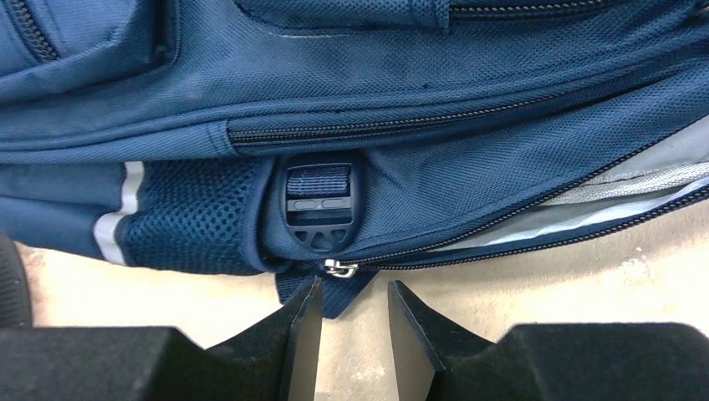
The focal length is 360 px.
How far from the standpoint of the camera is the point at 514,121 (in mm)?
113

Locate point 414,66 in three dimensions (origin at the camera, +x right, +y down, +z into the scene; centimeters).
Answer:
(1.5, -4.0, 10.3)

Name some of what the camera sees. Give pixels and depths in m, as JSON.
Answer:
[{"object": "black buckle", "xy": [318, 205], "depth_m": 0.139}]

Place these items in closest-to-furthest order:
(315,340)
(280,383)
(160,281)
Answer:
(280,383), (315,340), (160,281)

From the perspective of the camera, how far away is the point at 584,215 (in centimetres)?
12.3

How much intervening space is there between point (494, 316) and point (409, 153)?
0.086m

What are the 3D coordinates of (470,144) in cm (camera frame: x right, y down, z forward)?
(3.7, -2.1, 12.3)

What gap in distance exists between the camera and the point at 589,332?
3.4 centimetres

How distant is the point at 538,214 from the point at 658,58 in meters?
0.055

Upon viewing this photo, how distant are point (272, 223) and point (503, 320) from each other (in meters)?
0.109

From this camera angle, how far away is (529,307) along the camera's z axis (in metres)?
0.157

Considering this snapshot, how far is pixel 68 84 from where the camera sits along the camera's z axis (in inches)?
4.76

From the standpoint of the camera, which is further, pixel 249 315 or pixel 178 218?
pixel 249 315

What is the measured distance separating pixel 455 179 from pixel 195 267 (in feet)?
0.392

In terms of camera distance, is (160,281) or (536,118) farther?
(160,281)

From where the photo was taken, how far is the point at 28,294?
25.3 cm

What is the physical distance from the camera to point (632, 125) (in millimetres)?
103

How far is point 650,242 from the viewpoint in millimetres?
145
